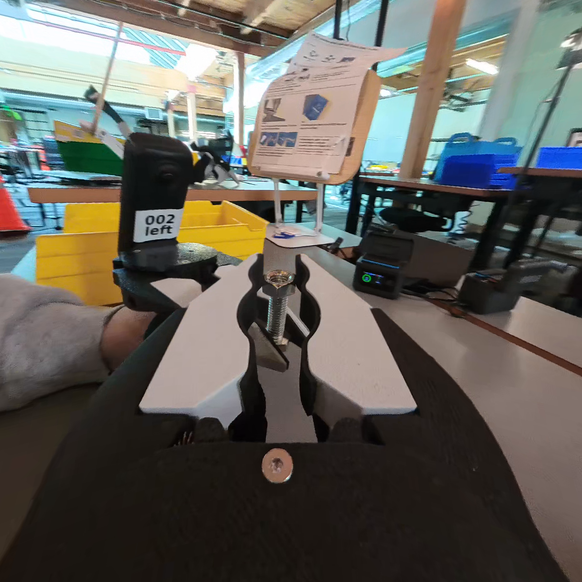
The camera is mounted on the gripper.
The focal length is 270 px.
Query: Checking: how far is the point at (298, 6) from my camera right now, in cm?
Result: Its depth is about 449.3 cm.
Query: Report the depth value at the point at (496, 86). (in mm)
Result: Its depth is about 3032 mm.
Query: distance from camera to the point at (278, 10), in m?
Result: Around 4.667 m.
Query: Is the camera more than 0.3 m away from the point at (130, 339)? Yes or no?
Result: No.
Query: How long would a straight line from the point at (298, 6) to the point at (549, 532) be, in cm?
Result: My estimate is 672.4 cm.
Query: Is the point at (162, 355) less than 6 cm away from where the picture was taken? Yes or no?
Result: No.
